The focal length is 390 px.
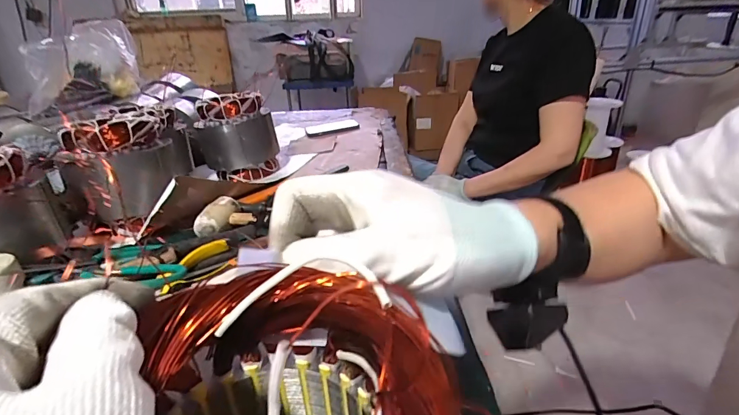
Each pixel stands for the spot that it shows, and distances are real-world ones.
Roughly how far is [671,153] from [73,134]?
0.674m

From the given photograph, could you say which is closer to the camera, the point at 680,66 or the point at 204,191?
the point at 204,191

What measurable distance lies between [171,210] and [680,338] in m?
1.397

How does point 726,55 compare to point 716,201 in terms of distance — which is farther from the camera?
point 726,55

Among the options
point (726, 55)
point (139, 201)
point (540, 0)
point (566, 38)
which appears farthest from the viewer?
point (726, 55)

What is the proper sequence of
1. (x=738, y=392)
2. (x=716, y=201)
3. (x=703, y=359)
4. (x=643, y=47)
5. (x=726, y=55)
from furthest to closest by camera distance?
1. (x=643, y=47)
2. (x=726, y=55)
3. (x=703, y=359)
4. (x=716, y=201)
5. (x=738, y=392)

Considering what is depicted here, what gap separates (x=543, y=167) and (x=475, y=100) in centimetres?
34.0

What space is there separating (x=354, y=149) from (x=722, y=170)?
2.402ft

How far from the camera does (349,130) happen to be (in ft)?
3.602

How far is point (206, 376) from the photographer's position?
0.169 metres

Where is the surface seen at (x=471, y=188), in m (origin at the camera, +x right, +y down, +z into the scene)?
(0.262, -0.048, 0.989)

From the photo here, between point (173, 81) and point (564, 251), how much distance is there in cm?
133.3

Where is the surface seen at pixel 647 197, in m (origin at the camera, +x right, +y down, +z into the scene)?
(0.218, -0.008, 0.302)

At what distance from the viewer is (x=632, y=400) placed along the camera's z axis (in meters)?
1.124

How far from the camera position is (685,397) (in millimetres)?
1099

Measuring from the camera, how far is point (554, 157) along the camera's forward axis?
0.874m

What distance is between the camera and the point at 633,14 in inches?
71.41

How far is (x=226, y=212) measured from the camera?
0.559 meters

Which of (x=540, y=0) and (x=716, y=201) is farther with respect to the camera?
(x=540, y=0)

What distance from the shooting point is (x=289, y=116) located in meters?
1.359

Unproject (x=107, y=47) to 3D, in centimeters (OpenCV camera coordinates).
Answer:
(-69.8, -42.7, 102.5)

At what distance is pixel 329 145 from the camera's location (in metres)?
0.996

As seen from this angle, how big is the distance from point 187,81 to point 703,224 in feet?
4.437
